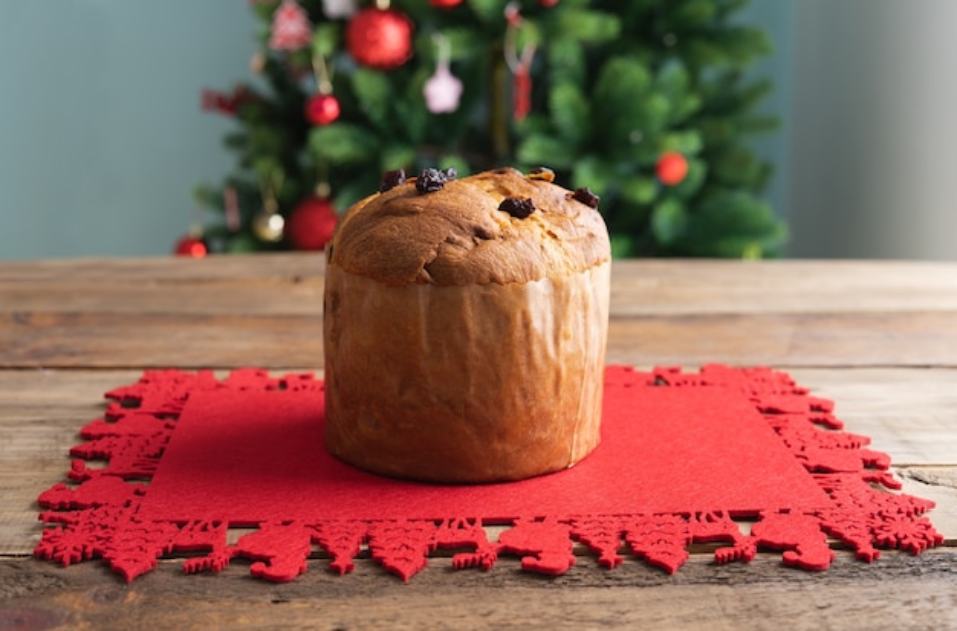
**Question:** Depth estimate for the red bauble ornament at (379,38), please. Answer in metres. No need to be exact. Number only.
**Answer:** 1.69

**Question:** Which of the hanging tree decoration at (442,81) and the panettone at (465,327) is at the greater distance from the camera?
**Answer:** hanging tree decoration

**Question:** how far away is the red placemat from the camera in this shot
Answer in metres. No need to be exact. Number only.
**Answer:** 0.90

**Question:** Nearer to camera: the golden crust of panettone at (468,232), or pixel (11,333)?
**Answer:** golden crust of panettone at (468,232)

**Question:** Tell me the distance from the camera to pixel (537,269). Answer in metres. No need to be exact. Number only.
**Answer:** 0.92

**Question:** Next, the distance between the hanging tree decoration at (442,81) and the red placemat at (598,500). Answer in metres. No need to be exact. Number only.
**Answer:** 0.85

**Question:** How far from the camera would you say pixel (112,437) is in metres? No need to be exact. Number only.
**Answer:** 0.98

